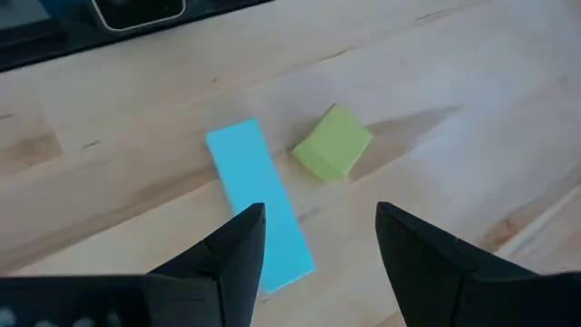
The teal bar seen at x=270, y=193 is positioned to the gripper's left.
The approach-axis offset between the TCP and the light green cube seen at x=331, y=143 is 6 cm.
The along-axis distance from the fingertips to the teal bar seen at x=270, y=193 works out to 5 cm.
